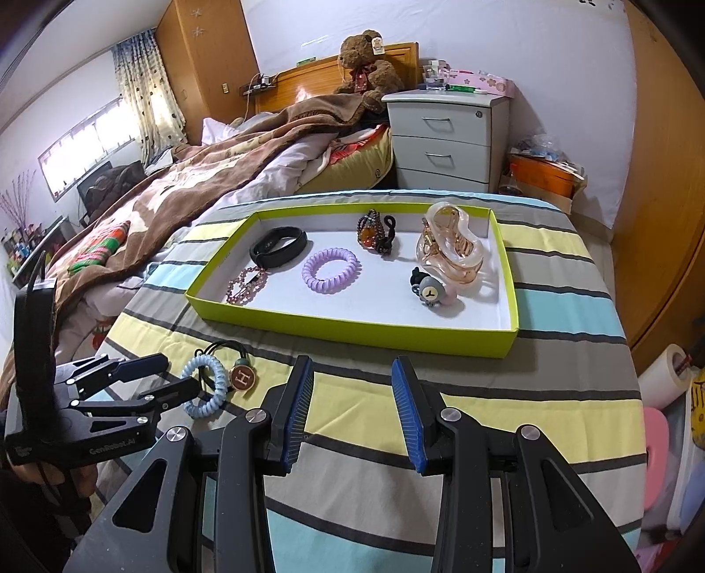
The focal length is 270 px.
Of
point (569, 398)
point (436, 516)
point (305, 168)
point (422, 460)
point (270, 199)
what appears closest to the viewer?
point (422, 460)

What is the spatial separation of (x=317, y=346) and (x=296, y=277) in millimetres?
85

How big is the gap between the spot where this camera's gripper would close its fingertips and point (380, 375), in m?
0.055

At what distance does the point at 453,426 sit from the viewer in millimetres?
71

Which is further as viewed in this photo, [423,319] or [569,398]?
[423,319]

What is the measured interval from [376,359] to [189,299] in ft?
0.595

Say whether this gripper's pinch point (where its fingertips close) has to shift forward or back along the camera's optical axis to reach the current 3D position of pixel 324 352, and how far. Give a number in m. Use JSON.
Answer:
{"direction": "forward", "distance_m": 0.070}

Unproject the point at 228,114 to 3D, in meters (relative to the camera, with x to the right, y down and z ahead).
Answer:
(-0.973, -1.447, 1.643)

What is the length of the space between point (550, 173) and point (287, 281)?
111.1 centimetres

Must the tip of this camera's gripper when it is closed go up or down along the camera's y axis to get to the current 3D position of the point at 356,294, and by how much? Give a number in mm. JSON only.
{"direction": "up", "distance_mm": 38}

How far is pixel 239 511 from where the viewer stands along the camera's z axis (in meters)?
0.040

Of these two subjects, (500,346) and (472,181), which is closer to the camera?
(500,346)

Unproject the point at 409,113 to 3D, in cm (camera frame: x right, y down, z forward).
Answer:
(21.1, -65.6, 80.0)

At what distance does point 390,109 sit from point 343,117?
0.709ft

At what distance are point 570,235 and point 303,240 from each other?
0.314 m

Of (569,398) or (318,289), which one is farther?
(318,289)

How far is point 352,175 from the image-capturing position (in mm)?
901

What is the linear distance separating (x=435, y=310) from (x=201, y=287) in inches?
8.78

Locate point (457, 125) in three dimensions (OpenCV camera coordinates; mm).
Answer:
(357, -569, 727)

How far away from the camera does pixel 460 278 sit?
0.202 meters

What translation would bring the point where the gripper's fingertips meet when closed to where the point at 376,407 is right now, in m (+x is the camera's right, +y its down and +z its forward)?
(0.015, 0.035, 0.033)

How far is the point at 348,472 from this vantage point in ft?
0.445

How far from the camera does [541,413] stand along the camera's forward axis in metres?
0.131

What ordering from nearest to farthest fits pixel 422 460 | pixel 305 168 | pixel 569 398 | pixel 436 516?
pixel 422 460 < pixel 436 516 < pixel 569 398 < pixel 305 168

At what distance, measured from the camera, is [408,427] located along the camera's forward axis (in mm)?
83

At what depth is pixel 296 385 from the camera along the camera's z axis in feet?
0.303

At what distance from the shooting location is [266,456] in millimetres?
62
